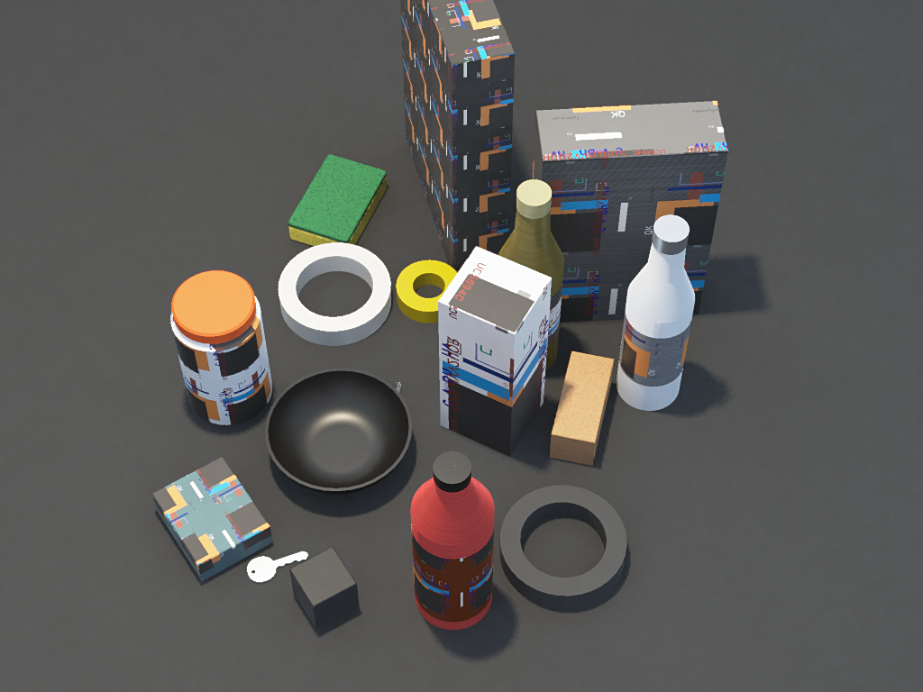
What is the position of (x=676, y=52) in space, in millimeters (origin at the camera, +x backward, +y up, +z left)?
(-1900, 324, -238)

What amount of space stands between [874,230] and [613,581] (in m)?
0.500

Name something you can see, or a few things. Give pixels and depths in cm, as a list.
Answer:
- box [460, 119]: 153.1 cm

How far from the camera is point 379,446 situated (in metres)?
1.591

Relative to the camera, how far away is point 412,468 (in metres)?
1.582

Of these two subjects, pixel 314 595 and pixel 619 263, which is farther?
pixel 619 263

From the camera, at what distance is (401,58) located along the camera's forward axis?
1.896 meters

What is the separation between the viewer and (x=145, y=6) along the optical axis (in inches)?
76.55

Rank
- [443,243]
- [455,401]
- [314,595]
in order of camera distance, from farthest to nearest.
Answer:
[443,243], [455,401], [314,595]

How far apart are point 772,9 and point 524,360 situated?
2.176 feet

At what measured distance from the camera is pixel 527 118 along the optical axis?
1842 millimetres

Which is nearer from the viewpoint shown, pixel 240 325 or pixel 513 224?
pixel 240 325

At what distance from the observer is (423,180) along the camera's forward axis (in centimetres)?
176.8

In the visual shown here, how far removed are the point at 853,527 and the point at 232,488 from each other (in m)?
0.558

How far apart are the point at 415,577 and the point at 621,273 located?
368 mm

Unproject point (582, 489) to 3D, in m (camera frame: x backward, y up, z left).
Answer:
(-1.540, -0.129, -0.109)

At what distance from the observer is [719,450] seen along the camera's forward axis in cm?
159.3

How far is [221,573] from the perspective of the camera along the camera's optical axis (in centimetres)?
151.8
